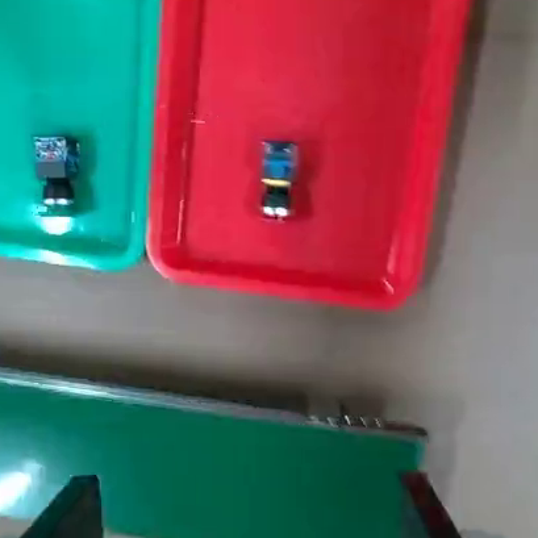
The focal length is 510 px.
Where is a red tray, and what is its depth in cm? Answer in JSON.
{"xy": [330, 66], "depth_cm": 47.1}
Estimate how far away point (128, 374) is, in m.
0.56
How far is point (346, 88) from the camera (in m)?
0.47
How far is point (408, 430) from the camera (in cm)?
47.1
